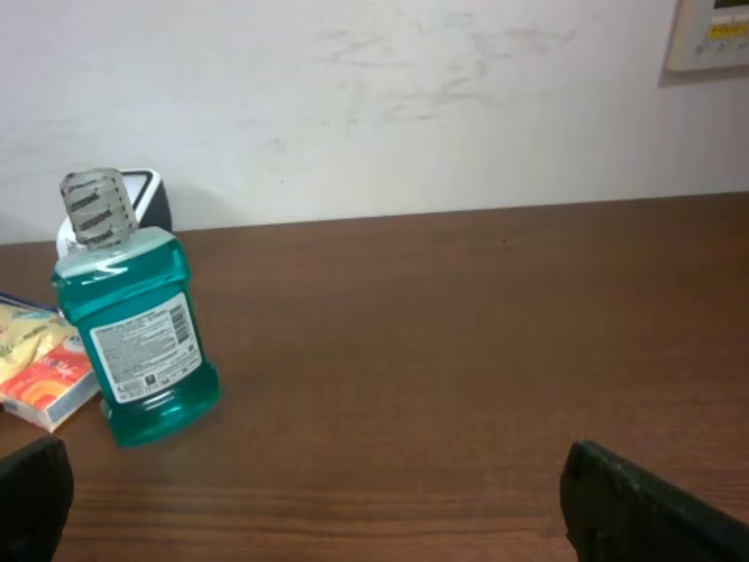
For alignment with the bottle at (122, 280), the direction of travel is left.
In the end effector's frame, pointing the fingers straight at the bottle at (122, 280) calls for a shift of 0.107m left and 0.045m down.
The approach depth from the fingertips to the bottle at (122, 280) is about 0.182m.
